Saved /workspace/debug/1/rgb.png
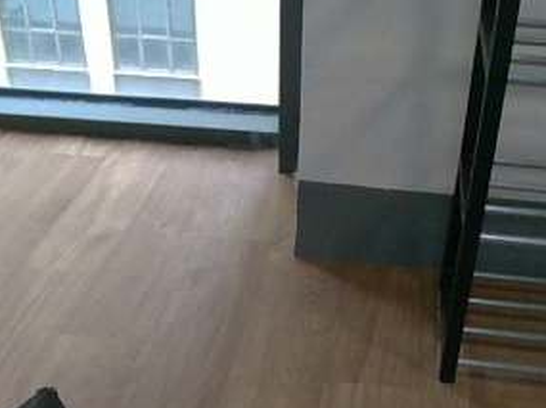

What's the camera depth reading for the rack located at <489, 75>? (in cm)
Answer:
60.6 cm
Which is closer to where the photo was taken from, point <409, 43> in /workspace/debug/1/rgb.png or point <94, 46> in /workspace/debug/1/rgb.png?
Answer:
point <409, 43> in /workspace/debug/1/rgb.png
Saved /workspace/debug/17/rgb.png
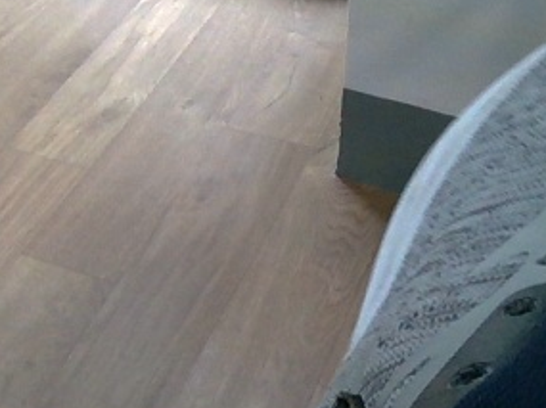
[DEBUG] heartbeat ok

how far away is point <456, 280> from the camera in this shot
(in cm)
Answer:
11.6 cm
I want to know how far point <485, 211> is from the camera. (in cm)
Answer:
13.2 cm
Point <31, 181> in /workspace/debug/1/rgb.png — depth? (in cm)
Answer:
117.9 cm
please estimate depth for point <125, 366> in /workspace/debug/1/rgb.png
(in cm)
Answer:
81.1 cm
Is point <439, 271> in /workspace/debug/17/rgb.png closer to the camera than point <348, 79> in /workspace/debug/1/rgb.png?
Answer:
yes
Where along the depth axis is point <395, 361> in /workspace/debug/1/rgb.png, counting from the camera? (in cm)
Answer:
80.0 cm
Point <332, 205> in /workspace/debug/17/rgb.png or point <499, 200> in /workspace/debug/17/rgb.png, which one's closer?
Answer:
point <499, 200> in /workspace/debug/17/rgb.png
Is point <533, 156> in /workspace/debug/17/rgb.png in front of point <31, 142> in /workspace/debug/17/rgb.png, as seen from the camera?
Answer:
yes
